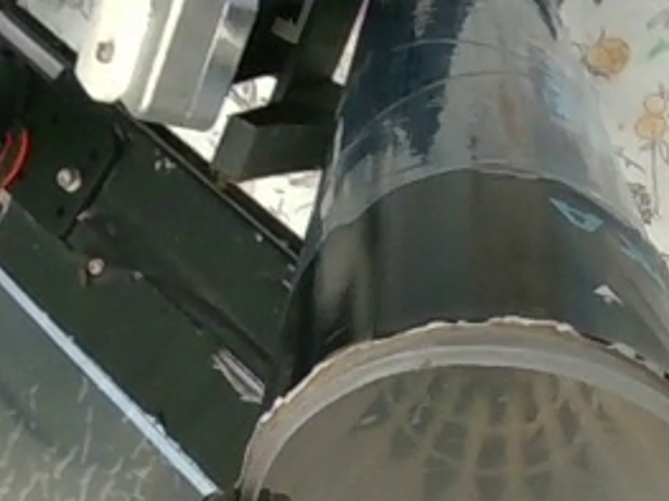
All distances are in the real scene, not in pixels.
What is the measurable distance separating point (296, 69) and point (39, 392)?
13.34 inches

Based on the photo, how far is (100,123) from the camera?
64.1 centimetres

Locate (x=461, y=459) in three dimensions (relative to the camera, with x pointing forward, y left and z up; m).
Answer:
(0.166, -0.019, -0.032)

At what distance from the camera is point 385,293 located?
0.143m

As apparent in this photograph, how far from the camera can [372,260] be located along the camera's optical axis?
153 millimetres

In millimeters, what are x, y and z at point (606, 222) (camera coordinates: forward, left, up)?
(162, -38, 4)

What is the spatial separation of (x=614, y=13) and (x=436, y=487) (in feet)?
1.309

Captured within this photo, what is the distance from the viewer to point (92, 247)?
635mm

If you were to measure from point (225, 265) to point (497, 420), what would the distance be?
0.437m

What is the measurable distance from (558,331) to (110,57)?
0.669 ft

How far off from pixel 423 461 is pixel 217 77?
0.163 m

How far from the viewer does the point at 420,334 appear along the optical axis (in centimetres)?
13.2

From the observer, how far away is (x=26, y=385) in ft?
2.132

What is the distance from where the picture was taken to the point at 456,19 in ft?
0.867

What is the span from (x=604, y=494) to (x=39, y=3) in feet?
1.955

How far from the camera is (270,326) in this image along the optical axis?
0.578 metres

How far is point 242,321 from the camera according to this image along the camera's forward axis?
0.586 metres

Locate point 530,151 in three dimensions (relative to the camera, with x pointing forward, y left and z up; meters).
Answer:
(0.178, -0.030, 0.015)
